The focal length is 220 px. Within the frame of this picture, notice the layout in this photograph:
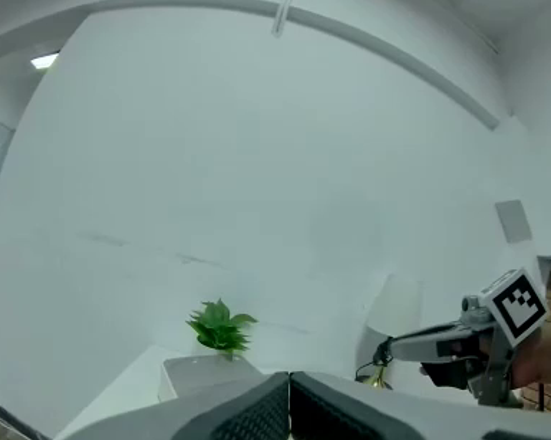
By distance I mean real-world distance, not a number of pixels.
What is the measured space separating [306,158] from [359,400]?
2.394ft

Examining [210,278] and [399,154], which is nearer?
[210,278]

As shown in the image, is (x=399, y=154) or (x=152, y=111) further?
(x=399, y=154)

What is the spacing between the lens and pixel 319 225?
0.69 metres

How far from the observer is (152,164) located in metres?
0.67

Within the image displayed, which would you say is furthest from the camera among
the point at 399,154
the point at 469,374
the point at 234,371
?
the point at 399,154

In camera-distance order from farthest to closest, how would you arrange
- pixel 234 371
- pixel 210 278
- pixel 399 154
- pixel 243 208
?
pixel 399 154 → pixel 243 208 → pixel 210 278 → pixel 234 371

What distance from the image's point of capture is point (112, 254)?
0.60 metres

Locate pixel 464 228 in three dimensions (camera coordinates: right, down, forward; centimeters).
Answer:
(83.1, -0.1, 78.1)

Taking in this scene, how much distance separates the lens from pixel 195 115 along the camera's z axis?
0.71 metres

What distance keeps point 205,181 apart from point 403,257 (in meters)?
0.73

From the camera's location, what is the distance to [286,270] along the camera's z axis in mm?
653

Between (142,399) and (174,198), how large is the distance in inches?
21.62

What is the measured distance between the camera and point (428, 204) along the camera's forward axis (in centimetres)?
76.9

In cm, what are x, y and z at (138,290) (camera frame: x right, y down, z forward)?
(-43.0, 20.1, 58.8)

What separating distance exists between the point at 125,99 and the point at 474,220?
152.6 centimetres

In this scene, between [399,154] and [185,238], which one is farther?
[399,154]

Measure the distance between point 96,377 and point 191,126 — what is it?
92.4cm

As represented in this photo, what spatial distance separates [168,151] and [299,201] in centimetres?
45.5

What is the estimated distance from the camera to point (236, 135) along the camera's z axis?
0.72 m

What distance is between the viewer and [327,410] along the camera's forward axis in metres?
0.06

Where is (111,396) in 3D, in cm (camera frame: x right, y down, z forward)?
(-34.1, 33.1, 28.2)

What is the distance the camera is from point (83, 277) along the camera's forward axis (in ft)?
1.88
